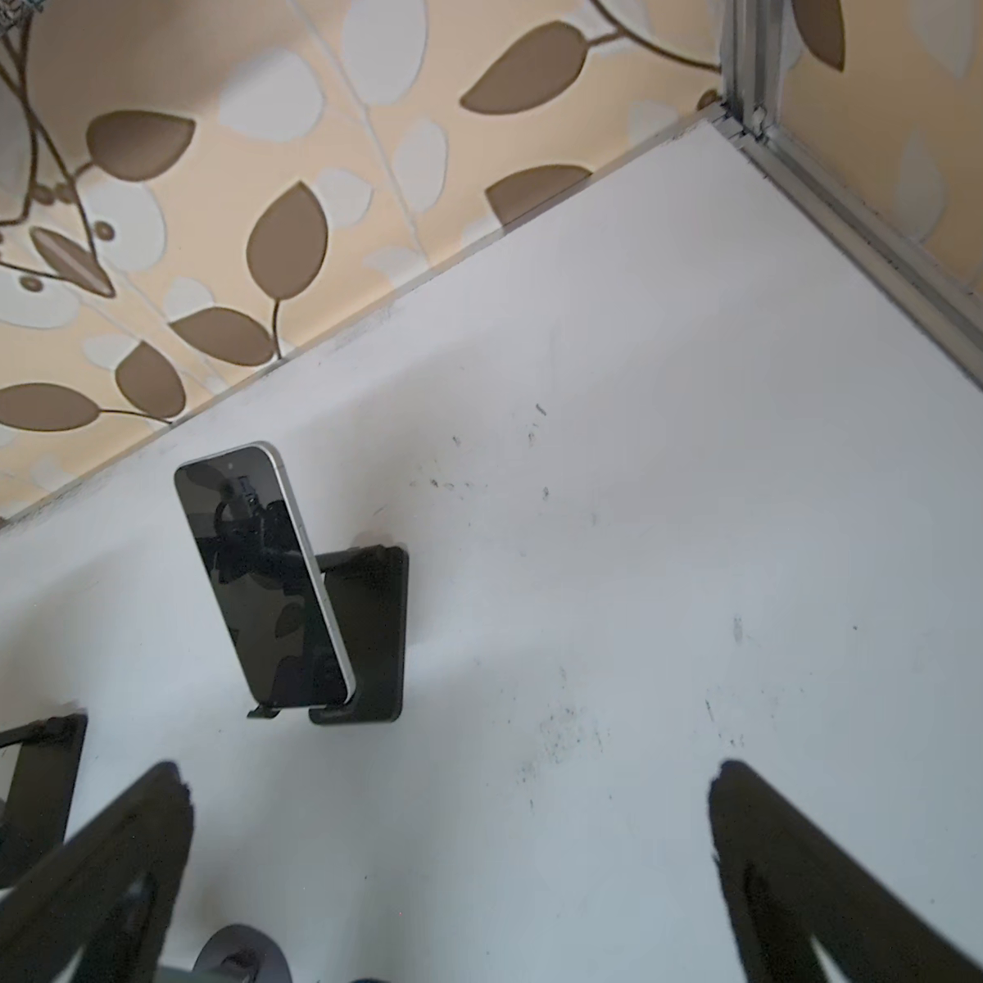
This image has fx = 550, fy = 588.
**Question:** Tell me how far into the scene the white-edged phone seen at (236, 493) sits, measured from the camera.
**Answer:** 29.6cm or so.

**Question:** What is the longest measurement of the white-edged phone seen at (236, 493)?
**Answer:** Roughly 14.4cm at its longest.

